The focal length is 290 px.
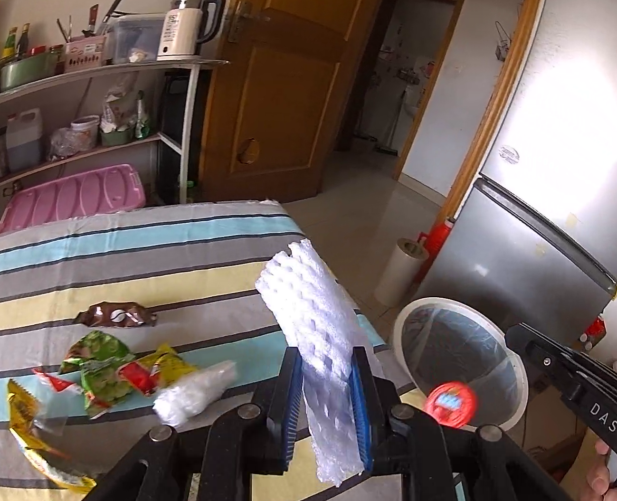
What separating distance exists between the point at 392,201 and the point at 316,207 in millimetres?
733

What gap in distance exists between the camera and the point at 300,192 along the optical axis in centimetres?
167.3

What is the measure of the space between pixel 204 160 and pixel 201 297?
0.99m

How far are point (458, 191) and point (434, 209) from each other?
1153mm

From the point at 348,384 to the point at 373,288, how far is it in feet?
3.71

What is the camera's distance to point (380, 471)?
0.06 meters

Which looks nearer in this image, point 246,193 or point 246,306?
point 246,306

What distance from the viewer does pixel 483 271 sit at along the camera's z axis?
666mm

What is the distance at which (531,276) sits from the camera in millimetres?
567

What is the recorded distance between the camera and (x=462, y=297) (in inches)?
28.67

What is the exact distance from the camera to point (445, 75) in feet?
6.39

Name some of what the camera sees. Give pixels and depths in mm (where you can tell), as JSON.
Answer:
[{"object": "gold wrapper", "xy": [39, 445]}, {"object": "white foam net sleeve", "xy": [311, 298]}, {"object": "brown wrapper", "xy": [114, 315], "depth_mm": 218}, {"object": "blurred red lid", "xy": [451, 403]}]

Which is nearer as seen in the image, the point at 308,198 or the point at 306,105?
the point at 306,105

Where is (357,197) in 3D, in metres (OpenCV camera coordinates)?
(0.335, -0.365, 1.968)

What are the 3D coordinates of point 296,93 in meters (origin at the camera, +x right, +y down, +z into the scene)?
(-0.067, -0.732, 1.221)

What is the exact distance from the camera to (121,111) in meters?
0.87

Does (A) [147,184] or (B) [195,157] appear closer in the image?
(B) [195,157]

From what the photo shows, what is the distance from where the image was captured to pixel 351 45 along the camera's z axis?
1.22 m
